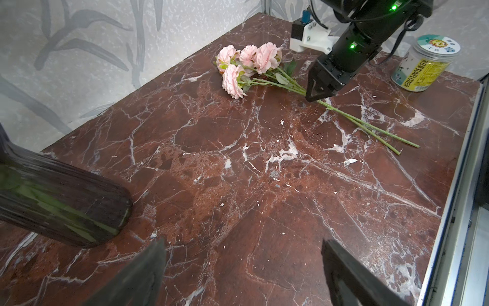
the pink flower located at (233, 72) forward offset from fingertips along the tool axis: 38.0 cm
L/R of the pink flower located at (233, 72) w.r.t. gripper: Left
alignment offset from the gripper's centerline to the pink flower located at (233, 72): 2.4 cm left; 6.2 cm up
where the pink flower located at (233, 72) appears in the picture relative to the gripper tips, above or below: Above
